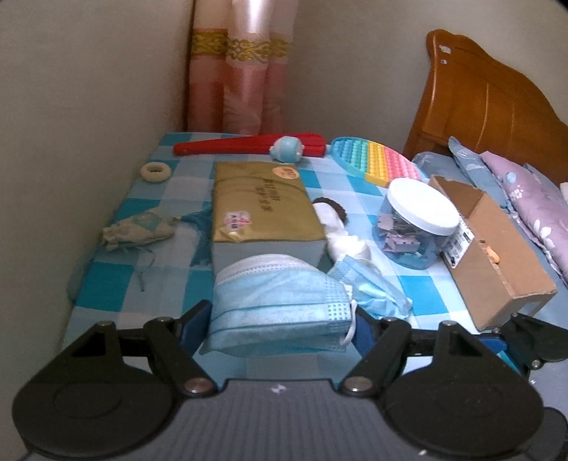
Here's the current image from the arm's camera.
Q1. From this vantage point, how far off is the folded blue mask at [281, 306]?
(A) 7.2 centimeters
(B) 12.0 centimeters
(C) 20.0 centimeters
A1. B

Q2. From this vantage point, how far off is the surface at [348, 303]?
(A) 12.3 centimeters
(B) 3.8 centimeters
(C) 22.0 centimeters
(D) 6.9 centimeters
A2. A

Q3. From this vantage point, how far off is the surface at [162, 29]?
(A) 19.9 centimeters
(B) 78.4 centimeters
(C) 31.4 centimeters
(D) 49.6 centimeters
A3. C

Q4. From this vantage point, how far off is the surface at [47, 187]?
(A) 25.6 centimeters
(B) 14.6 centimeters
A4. B

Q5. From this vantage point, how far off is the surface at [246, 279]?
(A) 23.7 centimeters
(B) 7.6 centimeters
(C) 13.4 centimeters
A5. C

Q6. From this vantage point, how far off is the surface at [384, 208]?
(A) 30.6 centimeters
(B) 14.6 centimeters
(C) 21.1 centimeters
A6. A

